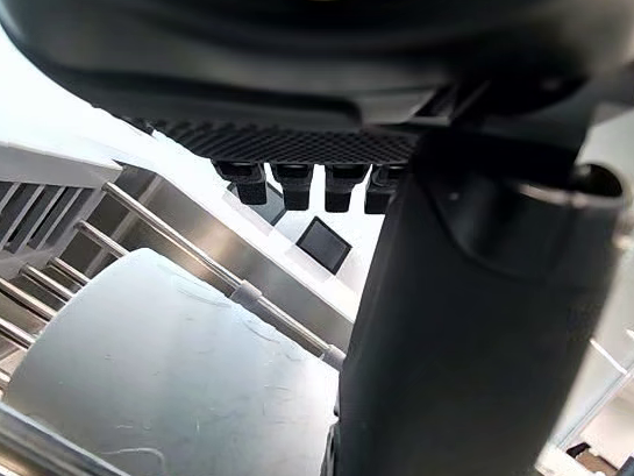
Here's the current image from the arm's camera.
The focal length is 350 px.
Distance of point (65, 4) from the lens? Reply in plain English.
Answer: 4.0 centimetres or so.
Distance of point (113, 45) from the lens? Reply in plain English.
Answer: 4.3 centimetres or so.
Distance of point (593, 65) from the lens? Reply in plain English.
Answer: 4.3 centimetres or so.
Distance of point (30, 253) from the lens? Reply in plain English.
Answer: 19.8 centimetres or so.
